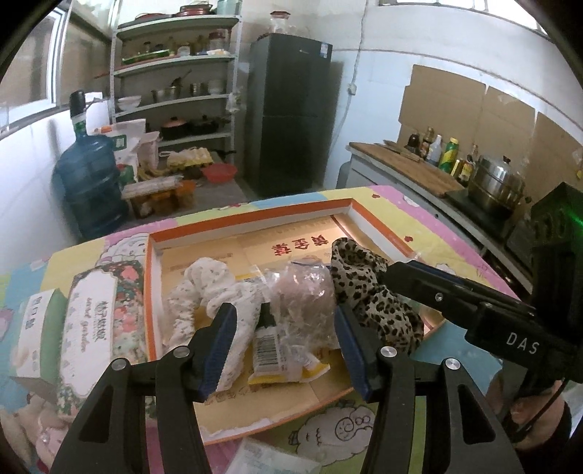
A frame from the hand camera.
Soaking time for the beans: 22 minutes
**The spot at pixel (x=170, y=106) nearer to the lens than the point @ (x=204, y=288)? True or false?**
false

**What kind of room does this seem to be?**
It looks like a kitchen, with shelves of dishes and a counter holding a pot and bottles.

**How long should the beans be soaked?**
The beans should be soaked for 22 minutes.

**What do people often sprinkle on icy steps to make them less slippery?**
Salt or sand

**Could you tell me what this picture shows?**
A black gripper reaches over a shallow tray of crumpled cloth and plastic on a colourful patterned surface, with kitchen shelves and a dark fridge behind.

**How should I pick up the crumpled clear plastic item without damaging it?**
Grip it gently and lift slowly, since thin plastic can crush or tear easily.

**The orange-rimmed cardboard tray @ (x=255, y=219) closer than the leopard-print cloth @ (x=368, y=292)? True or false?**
false

